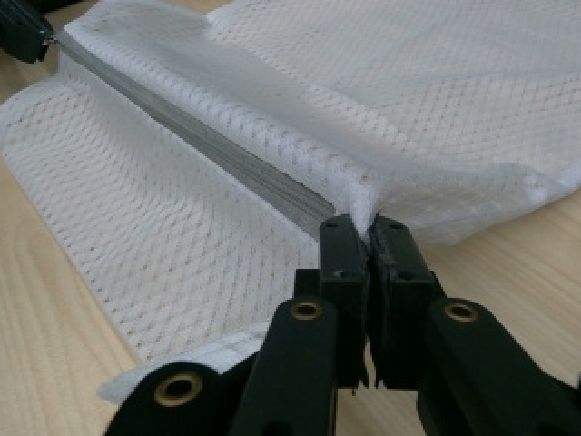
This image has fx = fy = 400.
how far away is the spot at x=378, y=133 from the camera in this shot
(Unit: centimeters) Number only.
=> 20.8
Compare the depth of the spot at x=86, y=358 and the spot at x=331, y=120; which is closer to the camera?
=> spot at x=86, y=358
What depth would a depth sensor at the camera report for the spot at x=331, y=175? (Unit: centimeters) Number only.
=> 12.8
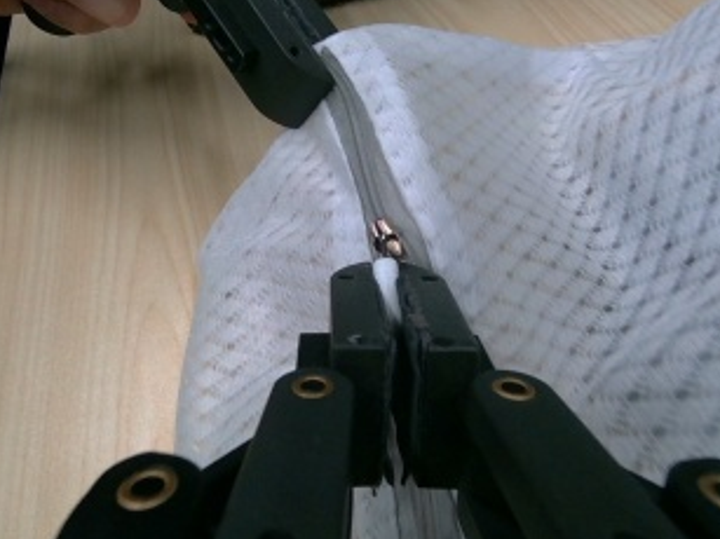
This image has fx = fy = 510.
how far away is the spot at x=428, y=401 from the camera in this shot
(Unit: centimeters) Number only.
=> 7.4
Compare the depth of the spot at x=109, y=41 and the spot at x=247, y=296; which is closer to the camera?
=> spot at x=247, y=296
What depth would a depth sensor at the camera report for the spot at x=120, y=301? (Unit: centimeters) Number only.
=> 16.8
